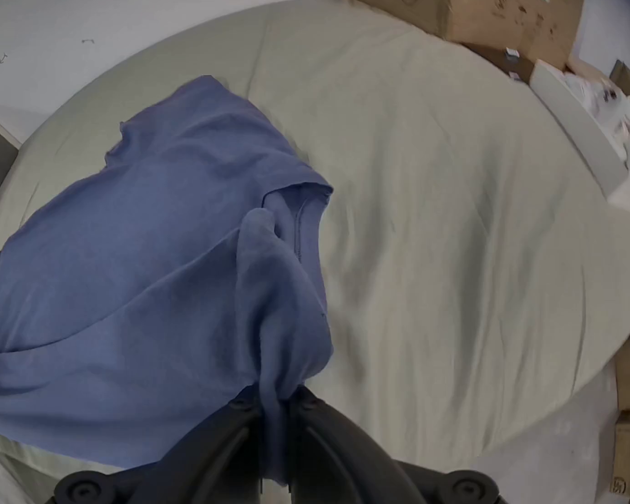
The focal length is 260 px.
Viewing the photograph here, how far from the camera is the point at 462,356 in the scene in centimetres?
15.5

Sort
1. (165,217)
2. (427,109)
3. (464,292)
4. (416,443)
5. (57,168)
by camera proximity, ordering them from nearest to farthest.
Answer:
1. (416,443)
2. (464,292)
3. (165,217)
4. (427,109)
5. (57,168)

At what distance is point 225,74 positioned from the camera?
347mm

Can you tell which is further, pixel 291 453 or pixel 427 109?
pixel 427 109

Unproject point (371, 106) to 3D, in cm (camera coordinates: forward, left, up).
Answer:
(27.3, -7.1, 16.9)

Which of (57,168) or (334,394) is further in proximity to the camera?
(57,168)

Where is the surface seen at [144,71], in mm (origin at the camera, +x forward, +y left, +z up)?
(457, 401, 481)

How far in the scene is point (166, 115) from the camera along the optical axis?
27.9 cm

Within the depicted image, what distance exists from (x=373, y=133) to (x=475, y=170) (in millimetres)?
110

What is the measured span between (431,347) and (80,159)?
1.851ft

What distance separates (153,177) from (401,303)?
0.26 meters

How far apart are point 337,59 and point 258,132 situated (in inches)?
8.98

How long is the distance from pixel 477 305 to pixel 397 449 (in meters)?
0.12

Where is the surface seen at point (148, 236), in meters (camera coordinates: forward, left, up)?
(0.202, 0.150, 0.018)

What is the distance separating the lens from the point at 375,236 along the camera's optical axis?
196mm

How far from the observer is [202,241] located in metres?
0.20

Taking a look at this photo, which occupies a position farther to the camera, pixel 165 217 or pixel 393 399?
pixel 165 217

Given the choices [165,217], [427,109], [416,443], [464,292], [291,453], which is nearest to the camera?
[291,453]

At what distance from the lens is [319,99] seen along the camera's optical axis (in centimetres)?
28.4

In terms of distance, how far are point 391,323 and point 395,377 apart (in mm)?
36

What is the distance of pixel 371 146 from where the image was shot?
241 millimetres

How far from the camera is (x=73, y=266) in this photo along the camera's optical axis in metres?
0.19

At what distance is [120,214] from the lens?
21.5 centimetres
